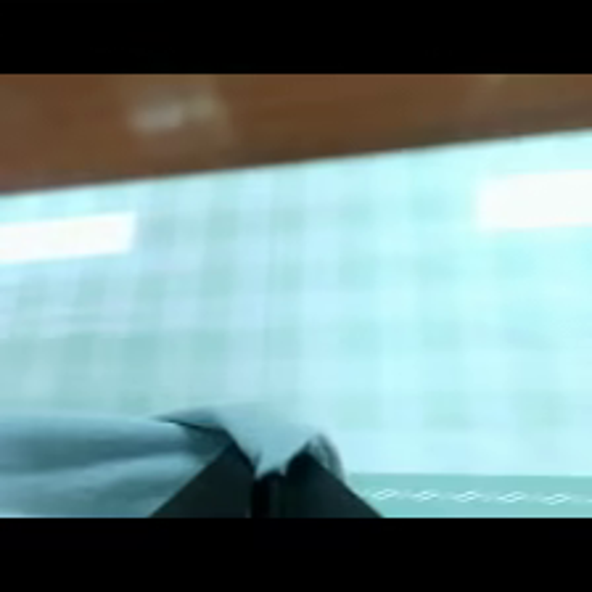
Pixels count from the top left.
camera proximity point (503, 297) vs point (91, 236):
Point (503, 297)
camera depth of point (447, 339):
59.1cm
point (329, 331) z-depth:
62.5cm
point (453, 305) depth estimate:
60.4cm
